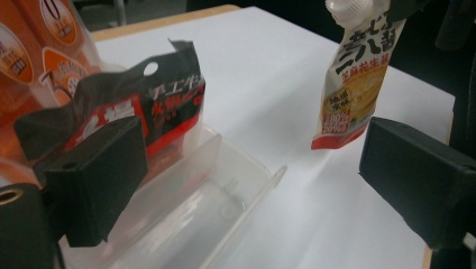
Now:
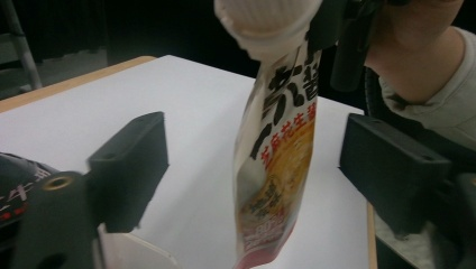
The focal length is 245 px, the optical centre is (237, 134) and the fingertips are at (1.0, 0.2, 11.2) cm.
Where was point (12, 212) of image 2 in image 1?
[182, 95]
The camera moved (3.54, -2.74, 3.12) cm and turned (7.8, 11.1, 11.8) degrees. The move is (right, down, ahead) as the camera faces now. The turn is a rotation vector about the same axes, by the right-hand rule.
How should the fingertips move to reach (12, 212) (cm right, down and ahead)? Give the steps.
Match in image 1: (182, 95)
Lens distortion: small
With the camera's turn undone = (182, 95) rotated by (-7.8, -11.1, -11.8) degrees = (126, 145)
Disparity in x = 126 - 12 = 114 px
Pixels from centre = 126 - 237 = -111 px
Depth = (focal length * move right - pixels from centre * move ahead) / disparity = (245 * 3.54 - (-111) * 3.12) / 114 = (867.3 - (-346.32)) / 114 = 1213.62 / 114 = 10.6 cm
Right of the camera = (x - centre x) * depth / focal length = (12 - 237) * 10.6 / 245 = -9.7 cm
Down from the camera = (y - centre y) * depth / focal length = (212 - 134) * 10.6 / 245 = 3.4 cm
From the fingertips = (right, down, depth) - fingertips = (-9.7, 3.4, 10.6) - (1.0, 0.2, 11.2) = (-10.7, 3.2, -0.6) cm
Would the fingertips close on that exact spot? no
